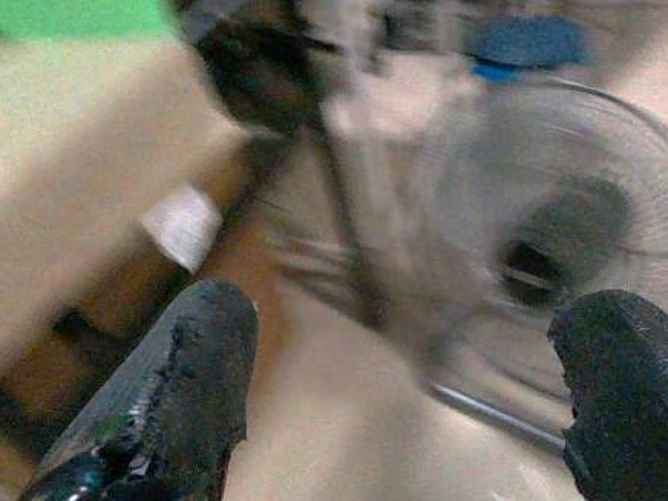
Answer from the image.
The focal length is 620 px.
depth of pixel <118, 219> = 46.3 centimeters
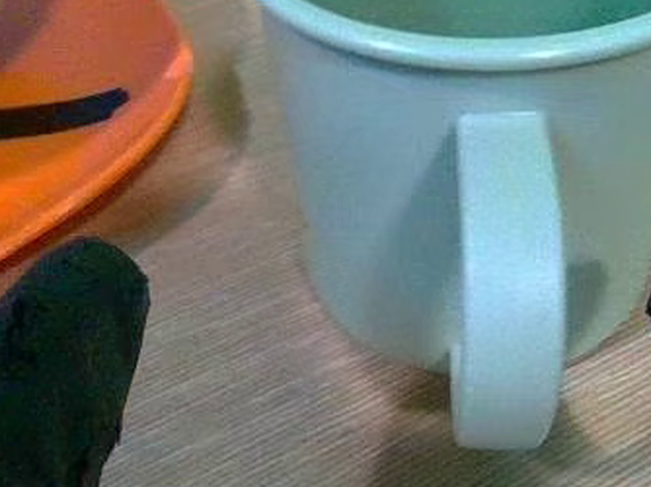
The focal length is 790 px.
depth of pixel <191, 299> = 17.9 centimeters
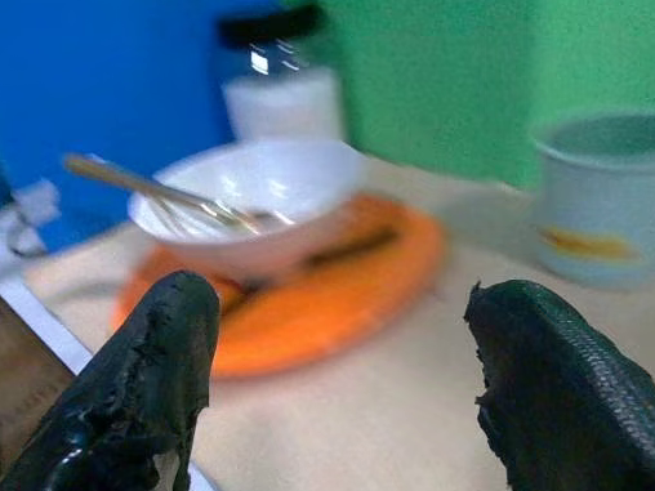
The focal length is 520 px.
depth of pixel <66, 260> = 41.7 centimeters
